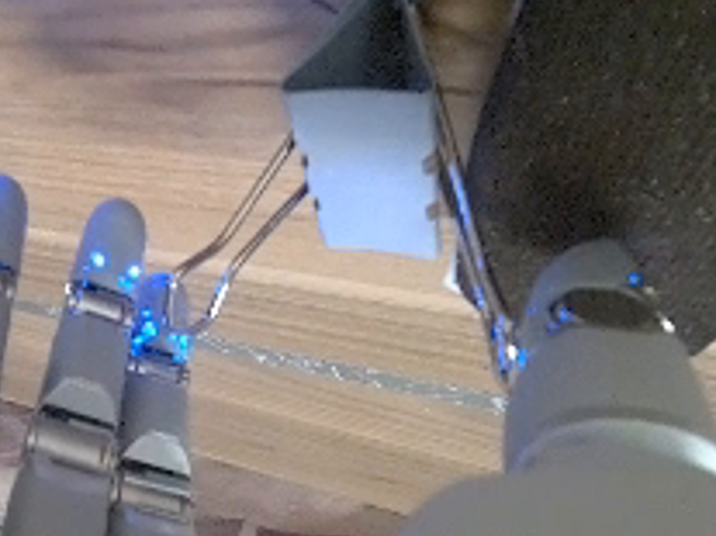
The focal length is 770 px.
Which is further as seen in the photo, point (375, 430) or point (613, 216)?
point (375, 430)

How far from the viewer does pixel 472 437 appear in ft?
1.242

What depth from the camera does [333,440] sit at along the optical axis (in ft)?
1.464

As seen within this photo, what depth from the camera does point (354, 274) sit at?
26.7 cm

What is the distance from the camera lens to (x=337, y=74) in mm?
142

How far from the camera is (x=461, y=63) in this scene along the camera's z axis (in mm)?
178

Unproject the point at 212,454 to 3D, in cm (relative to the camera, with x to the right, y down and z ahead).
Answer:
(-10.7, 12.9, 57.1)

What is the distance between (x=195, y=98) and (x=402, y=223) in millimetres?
68

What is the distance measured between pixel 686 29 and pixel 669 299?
0.062 meters

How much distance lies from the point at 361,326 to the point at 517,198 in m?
0.157

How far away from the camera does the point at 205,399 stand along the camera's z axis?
1.470ft

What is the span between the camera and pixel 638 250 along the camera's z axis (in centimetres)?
15.7

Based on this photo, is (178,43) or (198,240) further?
(198,240)

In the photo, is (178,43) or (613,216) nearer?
(613,216)

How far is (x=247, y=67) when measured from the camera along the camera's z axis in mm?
191

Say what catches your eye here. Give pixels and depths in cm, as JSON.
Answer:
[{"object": "white eraser", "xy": [371, 164], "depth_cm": 15.5}, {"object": "small black paper clamp", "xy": [371, 36], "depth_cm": 14.6}]

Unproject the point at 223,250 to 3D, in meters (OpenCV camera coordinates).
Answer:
(-0.047, -0.006, 0.270)

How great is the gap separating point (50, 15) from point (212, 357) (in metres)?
0.213
